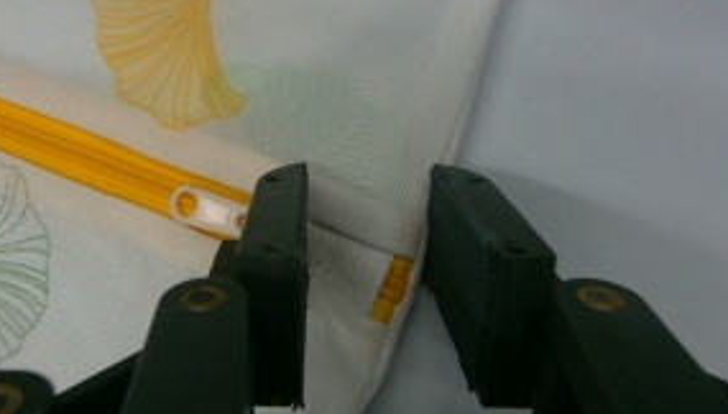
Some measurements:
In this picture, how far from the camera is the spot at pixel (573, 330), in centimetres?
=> The estimated depth of the spot at pixel (573, 330) from the camera is 6.5 cm.
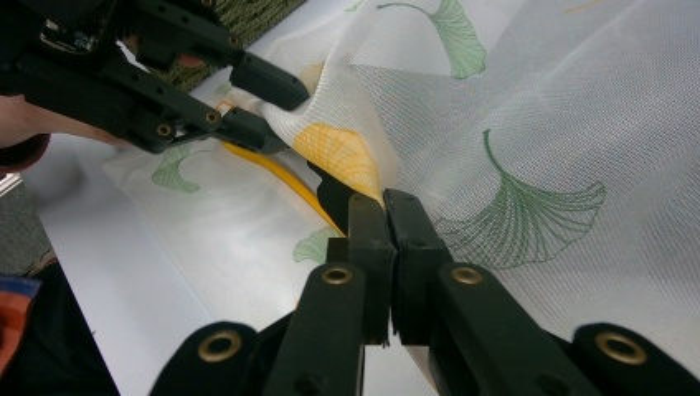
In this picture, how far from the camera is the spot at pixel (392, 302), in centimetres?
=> The estimated depth of the spot at pixel (392, 302) from the camera is 8.4 cm.
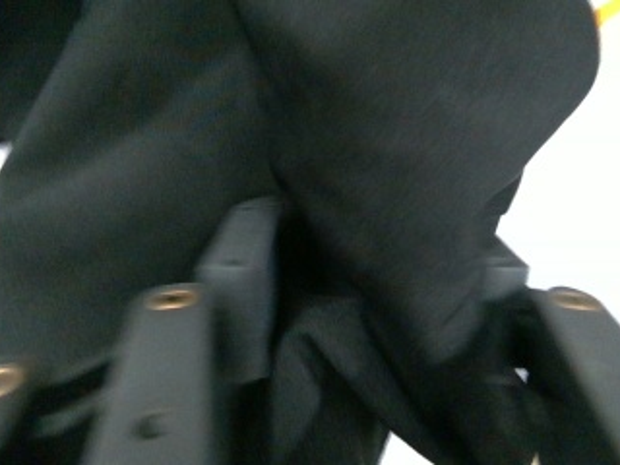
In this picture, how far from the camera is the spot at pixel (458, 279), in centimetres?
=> The estimated depth of the spot at pixel (458, 279) from the camera is 7.3 cm.
